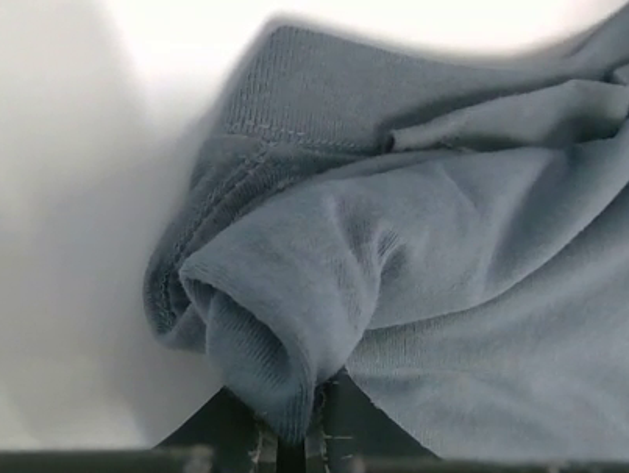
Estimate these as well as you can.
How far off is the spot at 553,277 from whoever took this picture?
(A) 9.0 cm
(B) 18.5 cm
B

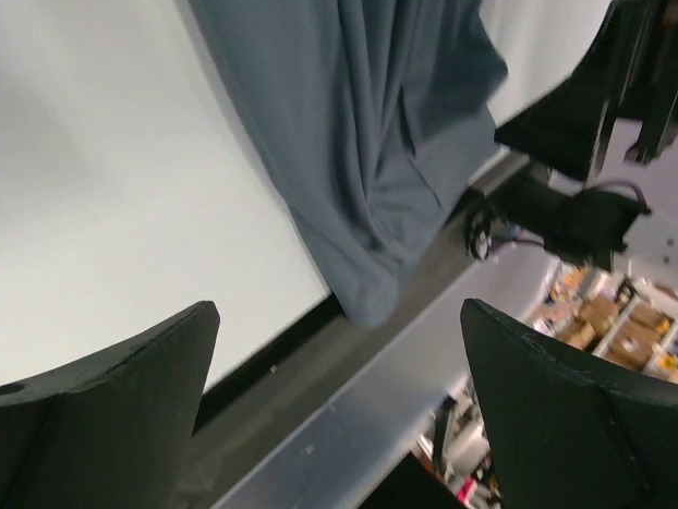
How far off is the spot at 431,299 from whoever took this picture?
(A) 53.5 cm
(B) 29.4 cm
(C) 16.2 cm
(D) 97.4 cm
A

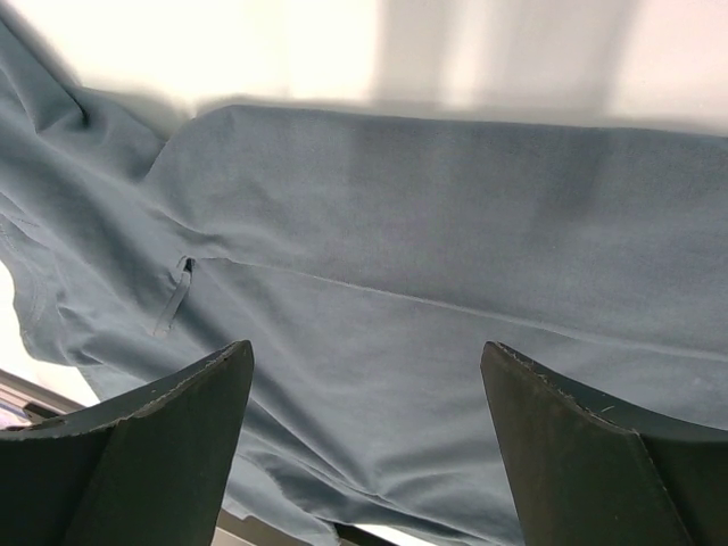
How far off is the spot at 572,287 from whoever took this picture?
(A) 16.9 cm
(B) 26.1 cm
A

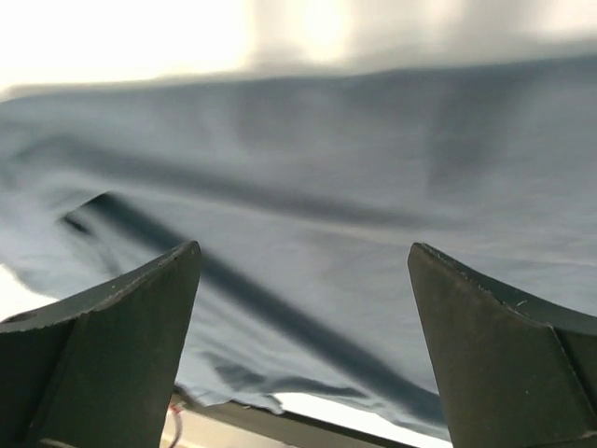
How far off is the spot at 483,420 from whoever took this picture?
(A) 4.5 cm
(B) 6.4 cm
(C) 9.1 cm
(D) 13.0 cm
C

